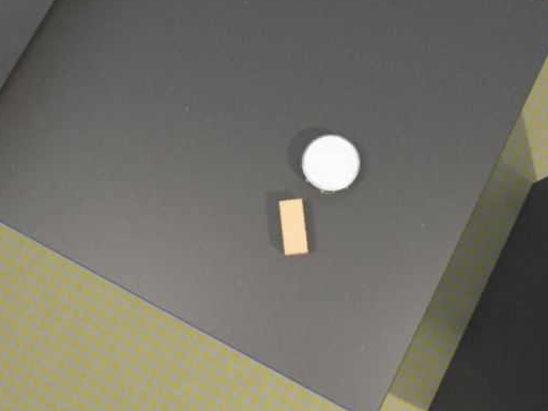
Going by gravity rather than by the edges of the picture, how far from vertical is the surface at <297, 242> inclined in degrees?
90°
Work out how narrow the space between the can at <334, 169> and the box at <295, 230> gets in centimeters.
3 centimeters
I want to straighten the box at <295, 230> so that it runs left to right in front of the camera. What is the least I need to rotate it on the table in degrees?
84°
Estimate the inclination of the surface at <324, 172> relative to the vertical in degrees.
90°
